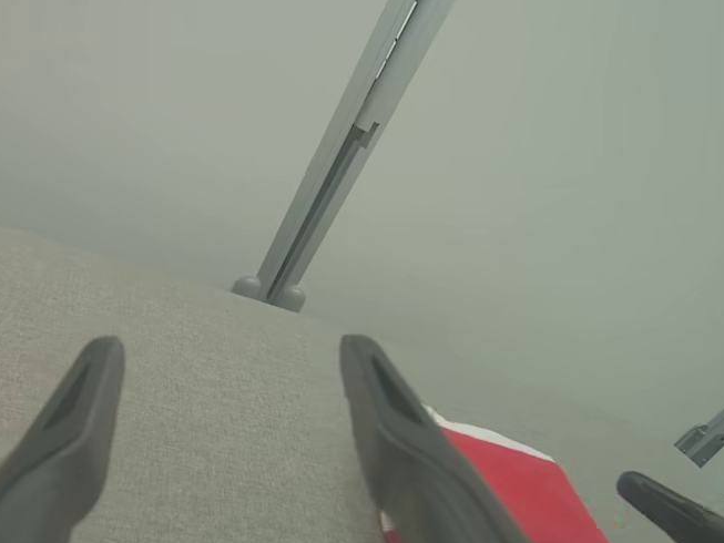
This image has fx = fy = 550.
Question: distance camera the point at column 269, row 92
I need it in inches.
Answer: Looking through the camera, the point at column 269, row 92 is about 25.9 in away.

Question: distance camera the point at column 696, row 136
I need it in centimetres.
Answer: Seen from the camera, the point at column 696, row 136 lies at a depth of 87.1 cm.

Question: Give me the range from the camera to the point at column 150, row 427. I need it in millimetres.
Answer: The range from the camera to the point at column 150, row 427 is 273 mm.

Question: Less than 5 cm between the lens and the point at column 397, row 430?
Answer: No

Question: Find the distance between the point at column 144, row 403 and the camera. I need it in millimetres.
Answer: From the viewpoint of this photo, the point at column 144, row 403 is 285 mm away.

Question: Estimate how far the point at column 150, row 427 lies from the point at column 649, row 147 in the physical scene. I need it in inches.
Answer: Measured in 3D, the distance from the point at column 649, row 147 to the point at column 150, row 427 is 32.1 in.

